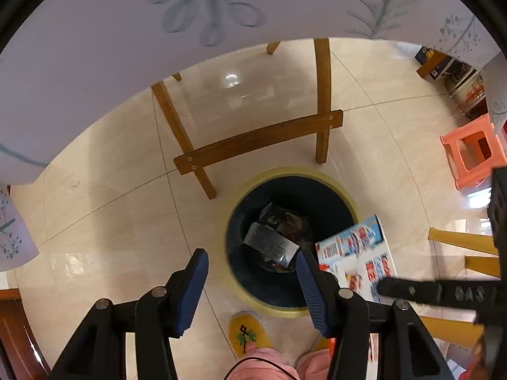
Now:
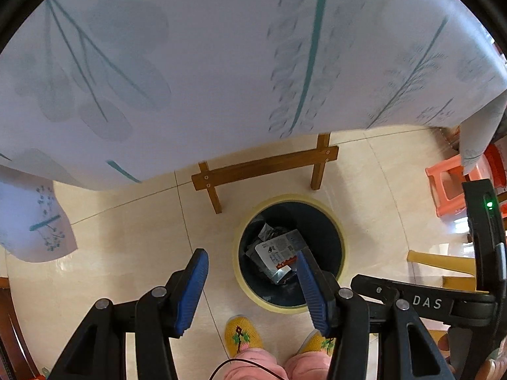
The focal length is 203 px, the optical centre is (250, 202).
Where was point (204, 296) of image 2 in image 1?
[204, 294]
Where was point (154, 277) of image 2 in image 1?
[151, 275]
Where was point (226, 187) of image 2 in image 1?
[217, 168]
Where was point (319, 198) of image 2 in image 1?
[326, 172]
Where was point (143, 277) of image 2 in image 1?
[140, 275]
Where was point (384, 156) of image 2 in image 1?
[394, 123]
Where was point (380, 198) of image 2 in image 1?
[394, 170]
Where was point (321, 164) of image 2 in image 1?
[324, 133]
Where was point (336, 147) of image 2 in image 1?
[340, 111]
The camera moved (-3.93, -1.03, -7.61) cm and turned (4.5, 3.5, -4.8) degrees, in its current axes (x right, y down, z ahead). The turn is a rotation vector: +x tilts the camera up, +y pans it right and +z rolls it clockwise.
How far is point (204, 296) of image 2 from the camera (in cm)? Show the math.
Same point in image 1: (204, 294)
Lens distortion: too large to triangulate
Estimated depth ≈ 57.0 cm
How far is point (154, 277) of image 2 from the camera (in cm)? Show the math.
Same point in image 1: (151, 275)
Lens distortion: too large to triangulate
Estimated depth ≈ 57.6 cm
